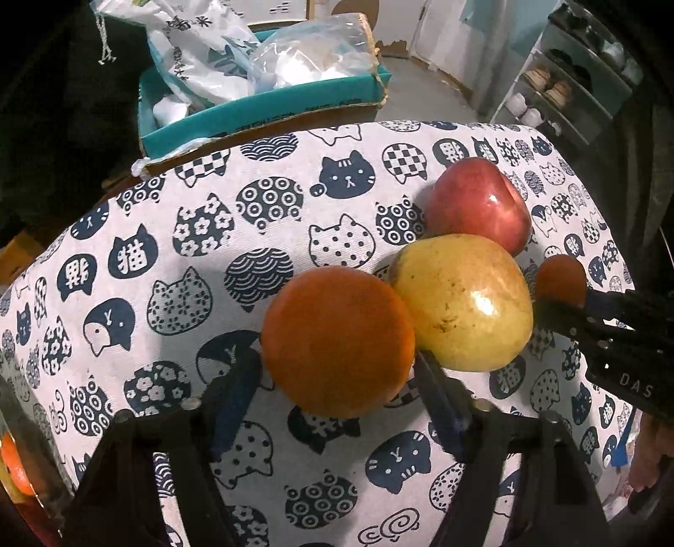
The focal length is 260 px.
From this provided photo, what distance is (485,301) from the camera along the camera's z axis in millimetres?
95

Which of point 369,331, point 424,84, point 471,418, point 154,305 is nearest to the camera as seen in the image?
point 471,418

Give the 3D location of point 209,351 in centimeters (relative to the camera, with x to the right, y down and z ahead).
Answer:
(-6.5, 3.5, 12.0)

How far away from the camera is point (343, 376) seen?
85 millimetres

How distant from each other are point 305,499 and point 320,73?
443 millimetres

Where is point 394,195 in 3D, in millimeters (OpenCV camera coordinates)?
(42, -63, 173)

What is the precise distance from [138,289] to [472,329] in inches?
6.92

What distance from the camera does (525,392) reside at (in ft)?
0.467

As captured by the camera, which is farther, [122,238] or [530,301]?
[122,238]

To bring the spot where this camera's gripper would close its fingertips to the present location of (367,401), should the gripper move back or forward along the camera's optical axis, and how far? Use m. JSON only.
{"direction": "back", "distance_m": 0.041}

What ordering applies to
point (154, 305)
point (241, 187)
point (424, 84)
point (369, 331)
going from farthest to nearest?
1. point (424, 84)
2. point (241, 187)
3. point (154, 305)
4. point (369, 331)

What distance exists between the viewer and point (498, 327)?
0.309ft

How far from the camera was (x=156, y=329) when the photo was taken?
117 mm

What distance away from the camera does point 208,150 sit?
0.834ft

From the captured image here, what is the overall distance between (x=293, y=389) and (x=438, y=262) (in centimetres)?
8.0

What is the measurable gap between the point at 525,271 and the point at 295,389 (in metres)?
0.209

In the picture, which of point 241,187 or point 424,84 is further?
point 424,84

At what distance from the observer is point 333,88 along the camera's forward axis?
0.263 meters

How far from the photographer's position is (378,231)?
0.165 m

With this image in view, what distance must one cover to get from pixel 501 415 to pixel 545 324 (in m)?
0.101

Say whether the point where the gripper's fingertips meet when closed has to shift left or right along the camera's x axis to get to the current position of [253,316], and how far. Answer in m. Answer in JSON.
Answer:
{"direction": "left", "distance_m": 0.043}

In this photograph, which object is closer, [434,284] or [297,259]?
[434,284]

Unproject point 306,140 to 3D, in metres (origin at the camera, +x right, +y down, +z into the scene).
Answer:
(-0.020, -0.101, 0.161)

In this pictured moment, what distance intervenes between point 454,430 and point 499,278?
2.62 inches

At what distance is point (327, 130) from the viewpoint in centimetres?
16.8

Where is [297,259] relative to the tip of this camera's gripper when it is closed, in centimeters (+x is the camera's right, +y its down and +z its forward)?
(-2.2, -4.9, 1.8)

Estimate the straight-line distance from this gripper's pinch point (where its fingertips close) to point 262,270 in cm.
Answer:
6.0
